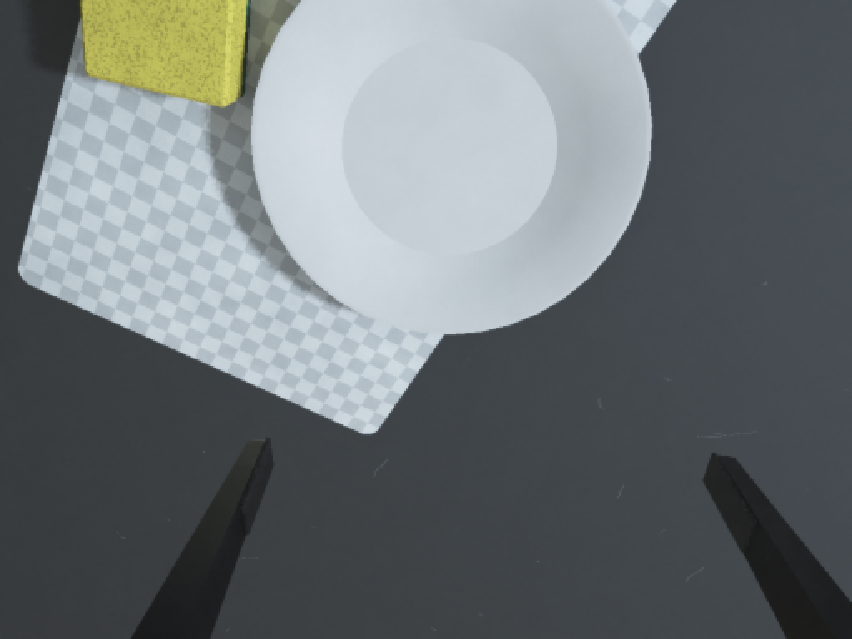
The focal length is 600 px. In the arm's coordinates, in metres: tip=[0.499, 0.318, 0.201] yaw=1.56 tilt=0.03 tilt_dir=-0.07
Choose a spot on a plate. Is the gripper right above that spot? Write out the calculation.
Plate: at (451, 153)
Spot straight below the gripper: (456, 120)
Offset right in the image ≈ -0.002 m
Offset up in the image ≈ -0.018 m
Image right, in the arm's axes = (cos(yaw), sin(yaw)) = (cos(1.56), sin(1.56)) = (0.011, 1.000)
Image up, in the arm's axes = (-sin(yaw), cos(yaw)) = (-1.000, 0.011)
Move = offset right × image right + offset up × image up = -0.002 × (0.011, 1.000) + (-0.018) × (-1.000, 0.011) = (0.018, -0.002) m
New position = tip + move = (0.499, 0.318) + (0.018, -0.002) = (0.517, 0.316) m
Length of the move = √(0.018² + (-0.002)²) = 0.018 m
Lined up (within 0.02 m)? 0.018 < 0.02, so yes
